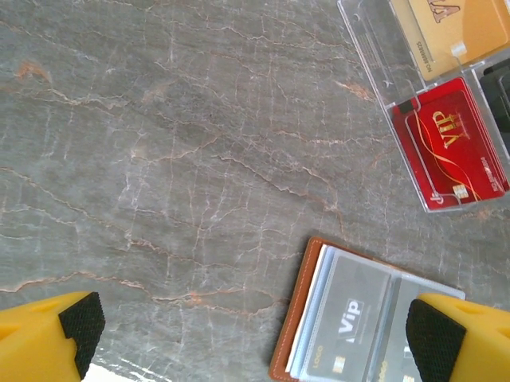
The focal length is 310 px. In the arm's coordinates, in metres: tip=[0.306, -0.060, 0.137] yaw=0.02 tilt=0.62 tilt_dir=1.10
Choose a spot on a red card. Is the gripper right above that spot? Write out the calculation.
Red card: pixel (440, 127)
Going straight down, the gripper lands at: (198, 258)
Error right in the picture: about 0.181 m
Error up in the picture: about 0.095 m
Picture right, in the arm's axes = (cos(yaw), sin(yaw)) = (cos(0.02), sin(0.02)) = (1.000, 0.020)
Picture up, in the arm's axes = (-sin(yaw), cos(yaw)) = (-0.020, 1.000)
Move = error right * picture right + error up * picture up = 0.181 * (1.000, 0.020) + 0.095 * (-0.020, 1.000) = (0.179, 0.099) m
New position = tip + move = (0.306, -0.060) + (0.179, 0.099) = (0.485, 0.039) m
Distance to move = sqrt(0.179^2 + 0.099^2) = 0.205 m
Lined up (within 0.02 m)? 0.205 >= 0.02, so no
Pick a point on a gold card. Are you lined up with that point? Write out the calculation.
Gold card: pixel (450, 33)
Going straight down, the gripper lands at: (198, 258)
Error right in the picture: about 0.177 m
Error up in the picture: about 0.161 m
Picture right, in the arm's axes = (cos(yaw), sin(yaw)) = (cos(0.02), sin(0.02)) = (1.000, 0.020)
Picture up, in the arm's axes = (-sin(yaw), cos(yaw)) = (-0.020, 1.000)
Move = error right * picture right + error up * picture up = 0.177 * (1.000, 0.020) + 0.161 * (-0.020, 1.000) = (0.174, 0.165) m
New position = tip + move = (0.306, -0.060) + (0.174, 0.165) = (0.480, 0.105) m
Distance to move = sqrt(0.174^2 + 0.165^2) = 0.240 m
Lined up (within 0.02 m)? 0.240 >= 0.02, so no
